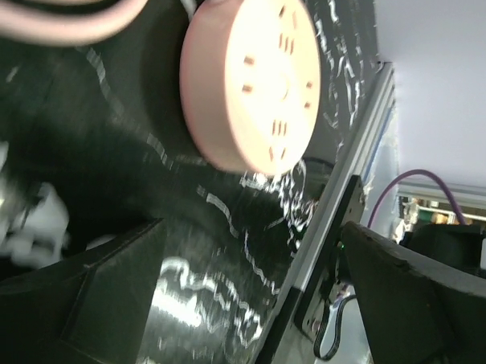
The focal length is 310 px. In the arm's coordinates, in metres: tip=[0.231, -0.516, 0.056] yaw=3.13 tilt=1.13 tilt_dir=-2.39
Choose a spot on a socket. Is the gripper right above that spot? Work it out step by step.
Socket: pixel (253, 77)
Where the gripper would land: (191, 215)
Offset right in the image ≈ 0.010 m
Offset up in the image ≈ 0.071 m
Image right, in the arm's axes = (cos(yaw), sin(yaw)) = (cos(3.13), sin(3.13)) = (-1.000, 0.012)
Image up, in the arm's axes = (-sin(yaw), cos(yaw)) = (-0.012, -1.000)
Move = offset right × image right + offset up × image up = 0.010 × (-1.000, 0.012) + 0.071 × (-0.012, -1.000) = (-0.011, -0.071) m
Goal = tip + move = (0.231, -0.516) + (-0.011, -0.071) = (0.220, -0.587) m
Length of the move = √((-0.011)² + (-0.071)²) = 0.072 m
Lined up (within 0.02 m)? 0.072 ≥ 0.02, so no
